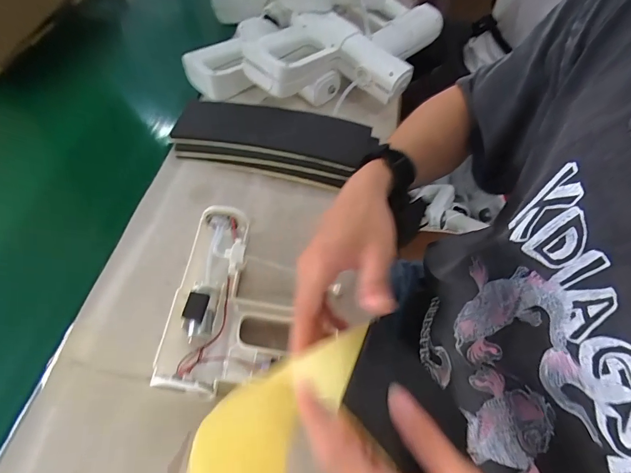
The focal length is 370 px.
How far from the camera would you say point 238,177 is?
53.3 cm

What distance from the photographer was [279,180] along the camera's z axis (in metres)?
0.528

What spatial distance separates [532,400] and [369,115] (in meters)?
0.490

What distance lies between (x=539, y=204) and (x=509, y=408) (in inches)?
6.82

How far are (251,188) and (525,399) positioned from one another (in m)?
0.401

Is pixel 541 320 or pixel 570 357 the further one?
pixel 541 320

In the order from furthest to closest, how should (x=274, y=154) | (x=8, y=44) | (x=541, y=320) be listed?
(x=8, y=44)
(x=274, y=154)
(x=541, y=320)

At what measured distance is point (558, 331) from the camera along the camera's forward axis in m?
0.255

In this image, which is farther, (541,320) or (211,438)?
(541,320)

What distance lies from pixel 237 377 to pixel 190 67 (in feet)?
1.647

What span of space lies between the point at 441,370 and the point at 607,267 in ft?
0.770

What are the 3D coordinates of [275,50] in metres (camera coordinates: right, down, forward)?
(-0.059, -0.274, 0.539)

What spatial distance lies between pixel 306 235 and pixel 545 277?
0.917ft

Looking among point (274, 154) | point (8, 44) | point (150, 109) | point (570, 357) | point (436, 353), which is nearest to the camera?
point (570, 357)

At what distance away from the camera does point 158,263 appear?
1.517ft

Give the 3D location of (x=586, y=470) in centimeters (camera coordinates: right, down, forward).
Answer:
(23.9, 20.6, 32.2)

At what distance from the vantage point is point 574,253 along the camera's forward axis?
24.4 cm

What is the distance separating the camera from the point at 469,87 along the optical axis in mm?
399

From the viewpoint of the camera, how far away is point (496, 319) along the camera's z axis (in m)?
0.340

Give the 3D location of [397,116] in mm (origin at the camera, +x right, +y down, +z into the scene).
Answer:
(141, -207, 630)

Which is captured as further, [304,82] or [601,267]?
[304,82]

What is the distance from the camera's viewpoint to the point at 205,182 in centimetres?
52.4

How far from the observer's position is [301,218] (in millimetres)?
500
